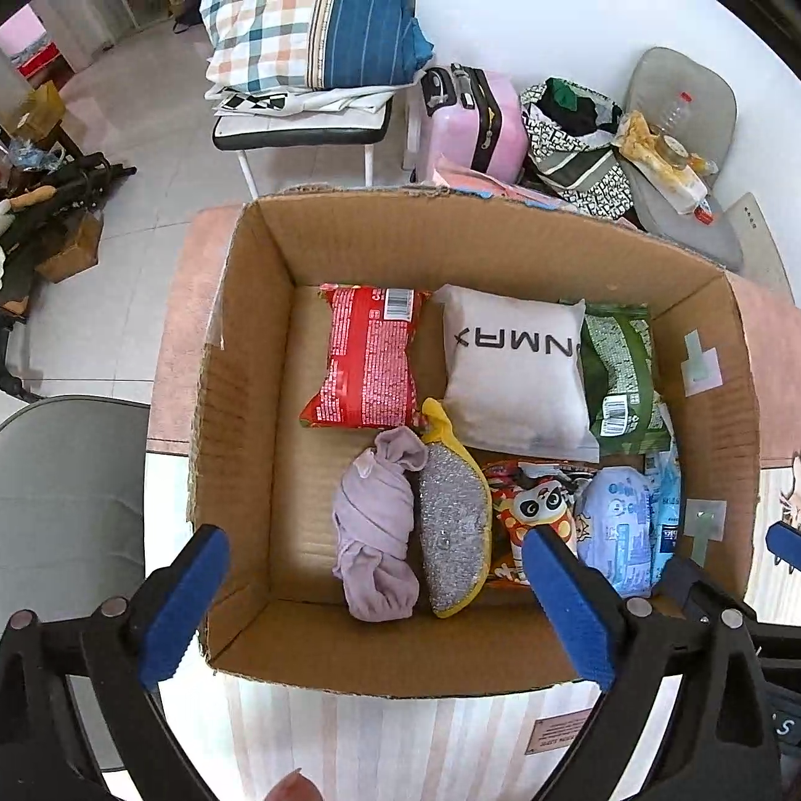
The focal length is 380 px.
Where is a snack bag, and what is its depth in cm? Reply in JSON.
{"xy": [369, 387], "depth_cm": 23.2}
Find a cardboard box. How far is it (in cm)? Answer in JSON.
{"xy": [300, 621], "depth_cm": 21.5}
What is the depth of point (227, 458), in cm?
19.3
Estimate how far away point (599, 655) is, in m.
0.062
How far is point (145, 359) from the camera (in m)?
1.062
